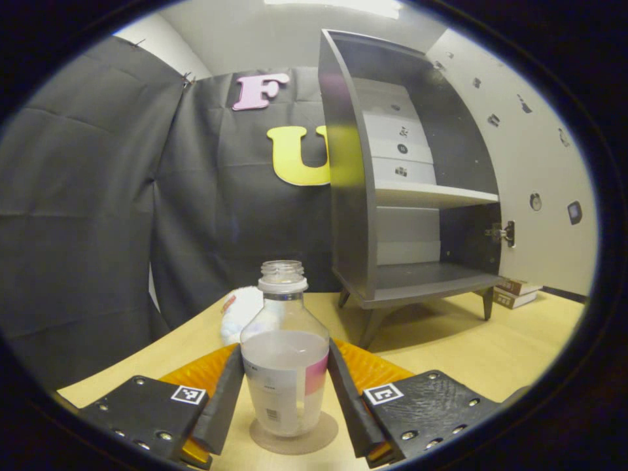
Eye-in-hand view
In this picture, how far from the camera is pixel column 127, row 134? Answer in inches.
20.0in
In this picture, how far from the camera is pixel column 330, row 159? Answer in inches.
25.2in
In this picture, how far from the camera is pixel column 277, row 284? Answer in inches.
4.5in
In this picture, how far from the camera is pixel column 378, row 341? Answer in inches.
15.8in
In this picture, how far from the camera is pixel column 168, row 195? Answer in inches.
29.0in
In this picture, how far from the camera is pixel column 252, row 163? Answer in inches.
31.0in
